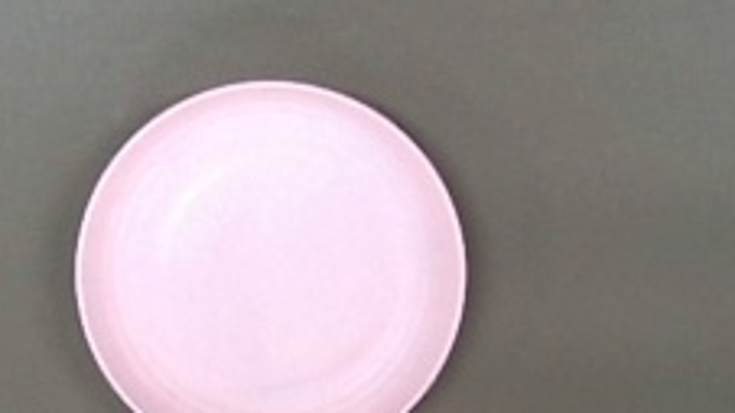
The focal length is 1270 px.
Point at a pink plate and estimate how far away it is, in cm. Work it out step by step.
Pixel: (271, 239)
Endpoints: (76, 274), (463, 274)
Span in pixels = 463 - 76 = 387 px
Actual span: about 19.9 cm
Distance = focal length * actual span / span in pixels = 1270 * 19.9 / 387 = 65.3 cm
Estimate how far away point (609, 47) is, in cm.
66.0
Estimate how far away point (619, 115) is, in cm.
66.5
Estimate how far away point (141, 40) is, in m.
0.657
